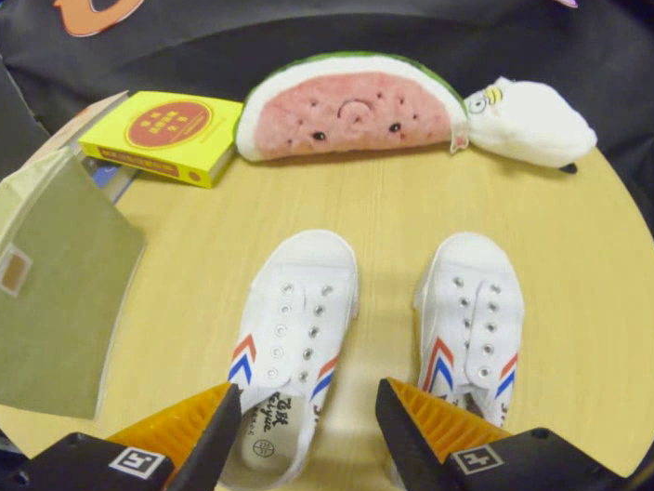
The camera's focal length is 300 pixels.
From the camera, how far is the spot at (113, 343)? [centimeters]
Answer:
That's 23.7 centimeters.
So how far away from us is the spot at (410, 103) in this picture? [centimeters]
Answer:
30.0 centimeters, roughly.
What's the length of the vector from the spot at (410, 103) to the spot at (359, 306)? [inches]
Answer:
They're about 10.3 inches apart.
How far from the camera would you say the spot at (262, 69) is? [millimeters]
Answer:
That's 485 millimeters.
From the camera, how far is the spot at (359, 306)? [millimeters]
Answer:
245 millimeters, roughly.
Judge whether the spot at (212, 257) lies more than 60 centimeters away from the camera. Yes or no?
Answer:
no
